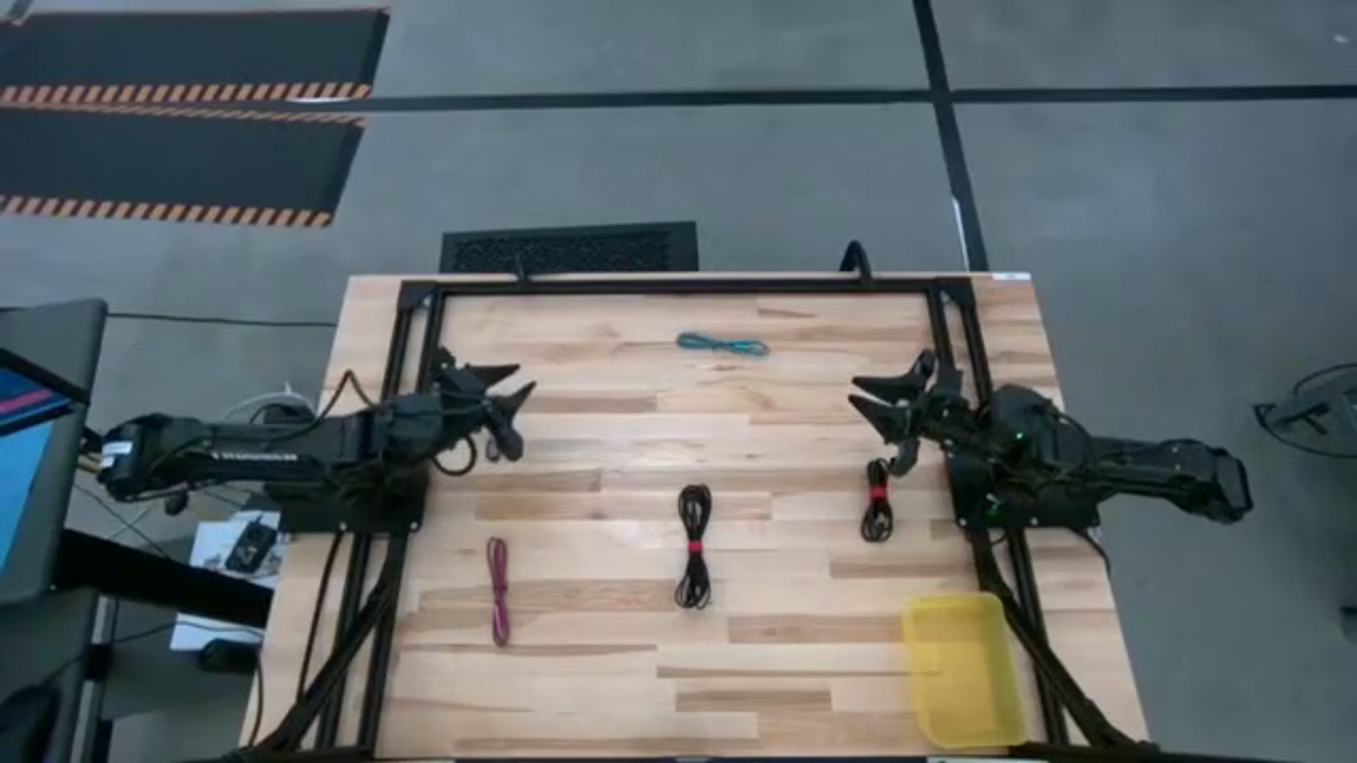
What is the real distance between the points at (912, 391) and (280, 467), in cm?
82.5
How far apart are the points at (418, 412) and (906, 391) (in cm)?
62.0
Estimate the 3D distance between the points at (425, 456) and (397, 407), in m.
0.098
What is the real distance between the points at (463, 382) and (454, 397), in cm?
2.8
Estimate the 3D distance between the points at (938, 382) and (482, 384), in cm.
56.6
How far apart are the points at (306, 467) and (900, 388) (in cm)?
78.5
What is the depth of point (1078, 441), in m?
0.845
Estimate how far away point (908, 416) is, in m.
0.874
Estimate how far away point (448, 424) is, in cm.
87.2
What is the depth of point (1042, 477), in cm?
84.6
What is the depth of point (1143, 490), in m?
0.883
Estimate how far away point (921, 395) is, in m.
0.893
